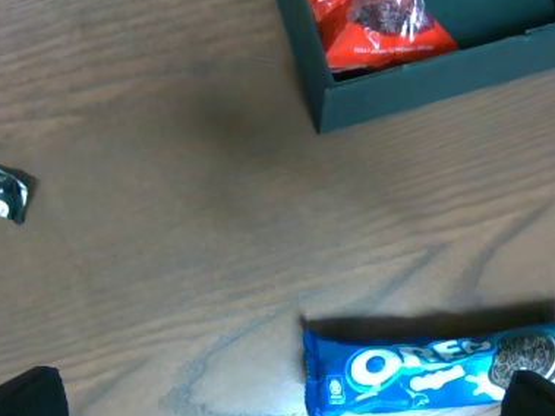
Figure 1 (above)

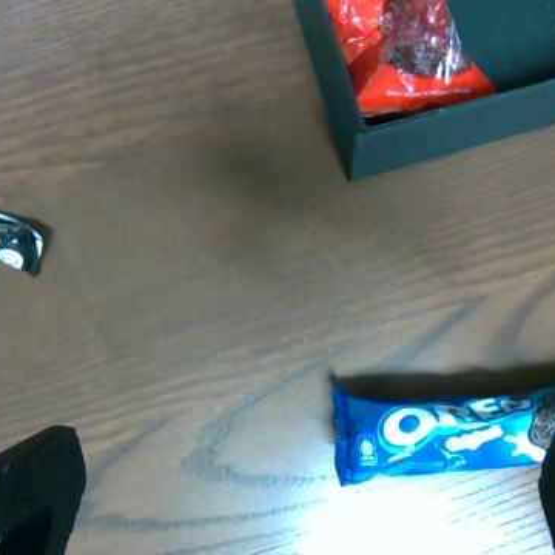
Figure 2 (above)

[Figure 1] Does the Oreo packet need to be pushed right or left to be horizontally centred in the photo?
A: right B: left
B
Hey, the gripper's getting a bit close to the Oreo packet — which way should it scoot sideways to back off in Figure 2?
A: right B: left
B
